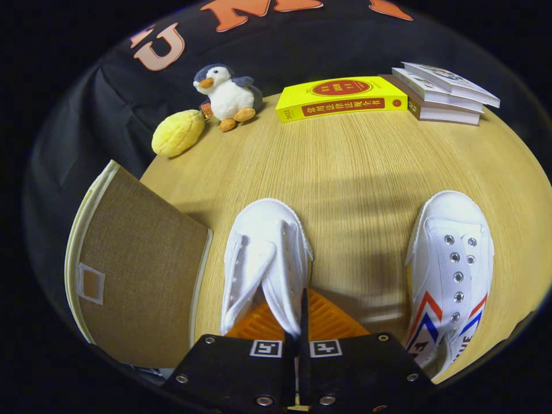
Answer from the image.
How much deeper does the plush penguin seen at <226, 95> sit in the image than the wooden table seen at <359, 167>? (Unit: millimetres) 142 mm
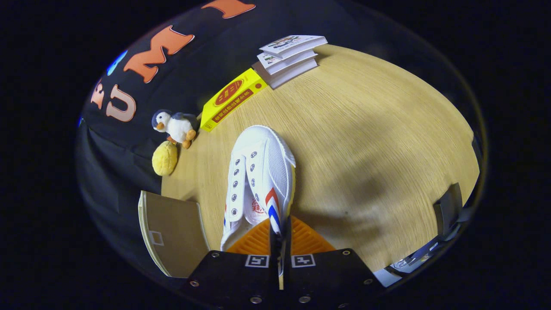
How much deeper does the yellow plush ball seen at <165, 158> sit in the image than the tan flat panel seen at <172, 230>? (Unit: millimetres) 261 mm
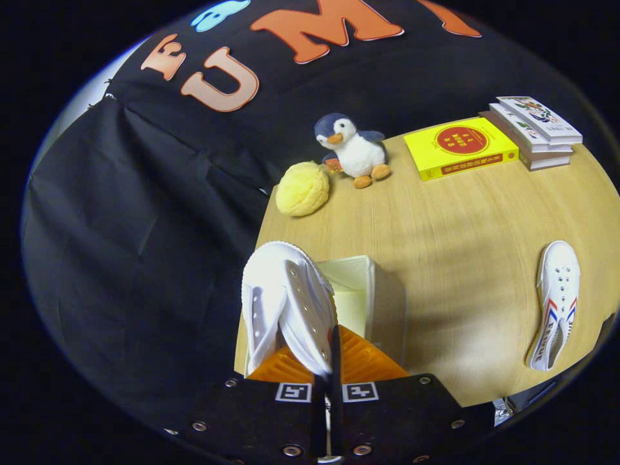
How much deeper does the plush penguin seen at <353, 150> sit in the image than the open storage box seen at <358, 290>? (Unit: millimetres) 109 mm
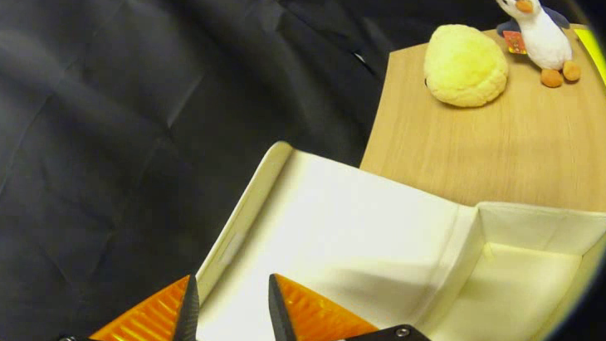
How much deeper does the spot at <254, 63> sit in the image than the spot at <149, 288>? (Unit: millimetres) 149 mm
